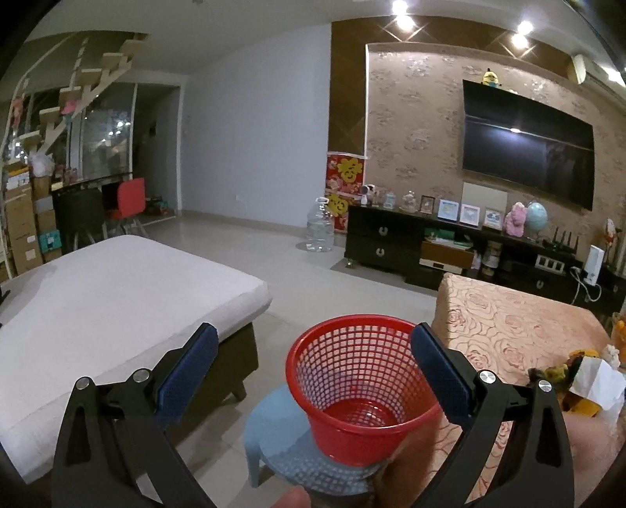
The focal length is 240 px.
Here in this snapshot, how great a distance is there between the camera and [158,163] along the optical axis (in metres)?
3.206

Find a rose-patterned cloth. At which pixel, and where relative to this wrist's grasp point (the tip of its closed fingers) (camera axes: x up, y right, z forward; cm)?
(516, 328), offset (-12.4, 47.3, 26.8)

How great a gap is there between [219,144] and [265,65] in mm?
1087

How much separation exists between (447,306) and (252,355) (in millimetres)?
506

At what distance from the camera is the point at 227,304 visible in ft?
1.467

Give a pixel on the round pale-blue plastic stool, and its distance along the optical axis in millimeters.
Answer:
(273, 434), 316 millimeters

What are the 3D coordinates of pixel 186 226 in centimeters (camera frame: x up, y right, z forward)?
(41.4, -154.1, 263.3)

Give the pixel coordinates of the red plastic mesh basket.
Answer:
[361,386]

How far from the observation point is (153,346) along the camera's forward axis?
0.304 meters

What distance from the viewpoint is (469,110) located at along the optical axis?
1157 millimetres

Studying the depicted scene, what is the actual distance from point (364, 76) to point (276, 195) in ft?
4.643

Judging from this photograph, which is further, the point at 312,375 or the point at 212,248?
the point at 212,248

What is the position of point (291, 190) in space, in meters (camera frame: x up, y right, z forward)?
(0.665, -0.208, 2.228)

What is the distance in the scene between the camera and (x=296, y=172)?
2148 mm

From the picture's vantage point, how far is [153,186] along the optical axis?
3442 millimetres

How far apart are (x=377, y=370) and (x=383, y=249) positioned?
122.1 cm

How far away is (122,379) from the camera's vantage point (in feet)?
0.776

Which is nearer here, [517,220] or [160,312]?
[160,312]

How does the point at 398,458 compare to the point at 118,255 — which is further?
the point at 118,255

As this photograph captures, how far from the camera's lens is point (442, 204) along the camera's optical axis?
4.332 feet
